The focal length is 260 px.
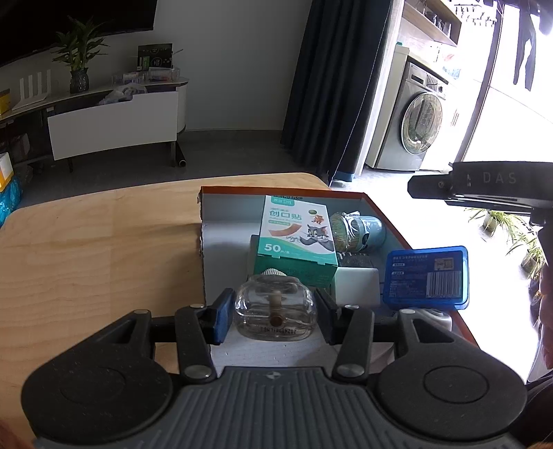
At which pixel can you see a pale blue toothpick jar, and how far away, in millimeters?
[359, 230], 288 millimeters

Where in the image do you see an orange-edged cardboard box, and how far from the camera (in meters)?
[226,247], 0.291 meters

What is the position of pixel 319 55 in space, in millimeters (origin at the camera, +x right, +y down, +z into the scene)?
(236, -979, 1129)

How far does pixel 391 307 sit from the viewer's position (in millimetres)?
229

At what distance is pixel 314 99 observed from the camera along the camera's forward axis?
1238 mm

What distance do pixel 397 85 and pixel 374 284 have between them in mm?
1602

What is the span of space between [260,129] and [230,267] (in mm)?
1564

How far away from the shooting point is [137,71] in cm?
95.5

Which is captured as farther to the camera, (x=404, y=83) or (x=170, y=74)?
(x=404, y=83)

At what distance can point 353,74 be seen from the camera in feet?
3.338

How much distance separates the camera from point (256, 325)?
119 millimetres

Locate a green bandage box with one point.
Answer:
(297,238)

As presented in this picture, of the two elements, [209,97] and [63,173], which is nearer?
[63,173]

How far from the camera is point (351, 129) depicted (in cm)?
108.6

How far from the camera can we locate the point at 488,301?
901mm

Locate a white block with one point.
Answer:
(356, 285)

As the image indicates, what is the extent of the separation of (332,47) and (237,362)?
1418mm

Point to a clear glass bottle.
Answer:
[275, 316]

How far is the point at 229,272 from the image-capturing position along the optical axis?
264mm

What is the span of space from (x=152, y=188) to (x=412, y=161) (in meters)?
1.961

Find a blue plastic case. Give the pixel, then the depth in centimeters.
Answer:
(427, 276), 21.2 centimeters

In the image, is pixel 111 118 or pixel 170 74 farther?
pixel 170 74

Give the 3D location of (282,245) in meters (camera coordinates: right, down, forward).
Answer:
(0.006, 0.007, 0.221)
